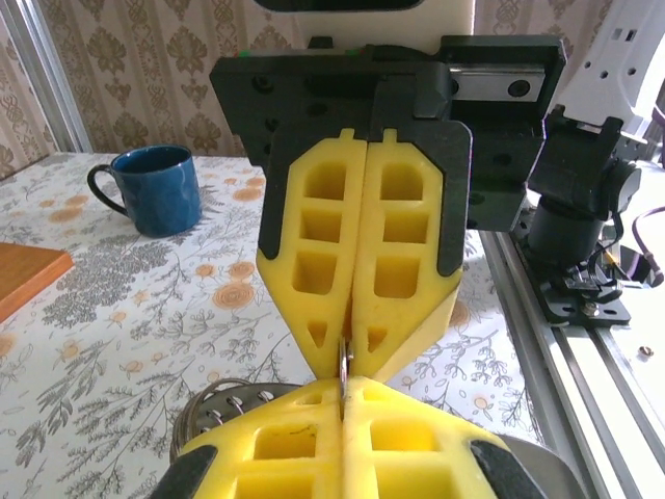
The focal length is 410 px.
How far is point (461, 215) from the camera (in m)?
0.098
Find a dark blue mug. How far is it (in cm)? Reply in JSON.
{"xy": [156, 176], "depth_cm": 43.0}
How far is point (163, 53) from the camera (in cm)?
65.9
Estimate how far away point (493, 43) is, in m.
0.116
